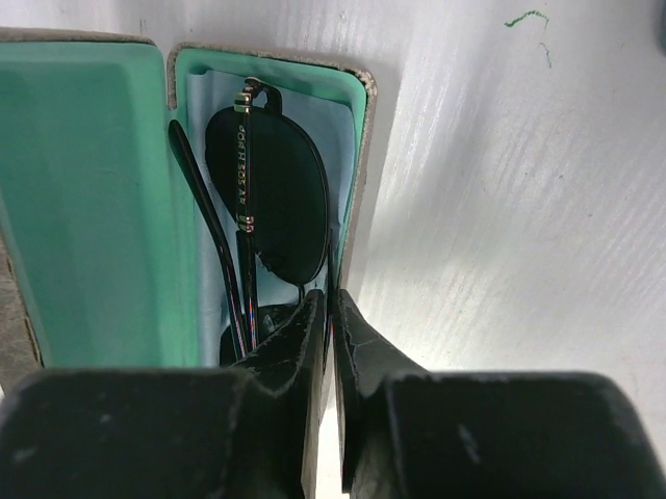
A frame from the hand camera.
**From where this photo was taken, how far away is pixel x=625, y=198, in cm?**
Around 12.4 cm.

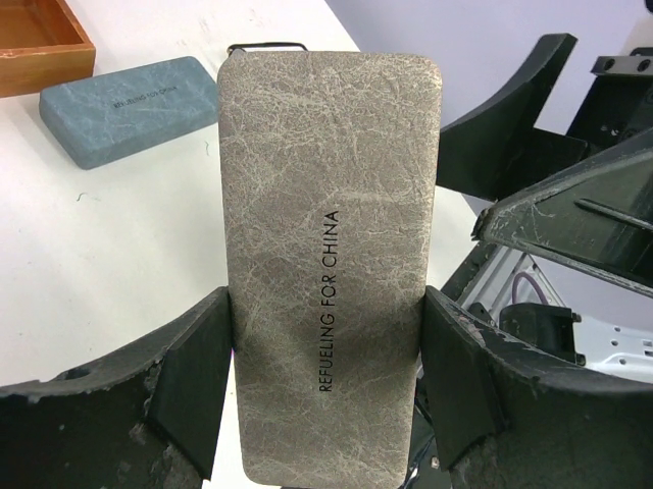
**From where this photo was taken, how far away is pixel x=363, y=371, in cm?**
Around 13.0 cm.

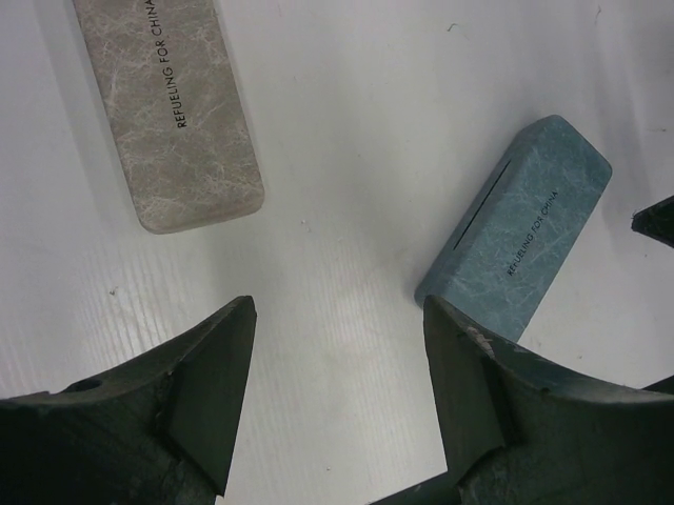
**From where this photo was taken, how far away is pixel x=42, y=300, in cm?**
Around 21.8 cm.

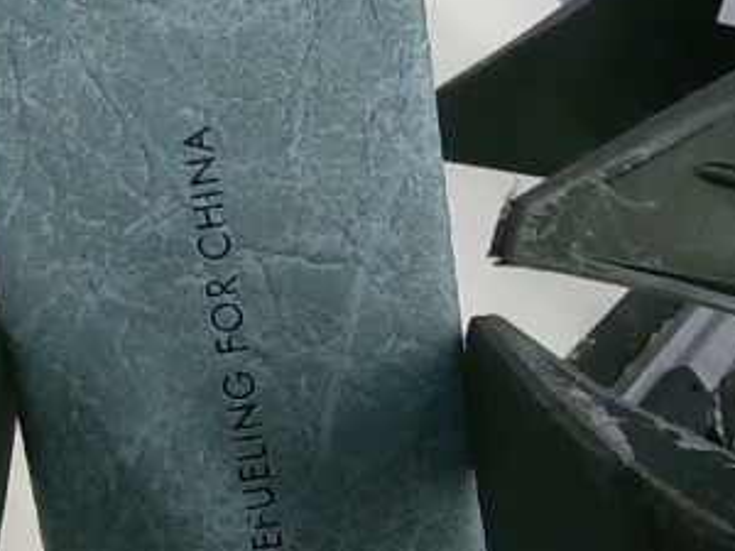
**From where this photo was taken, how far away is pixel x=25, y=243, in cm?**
Around 12.6 cm.

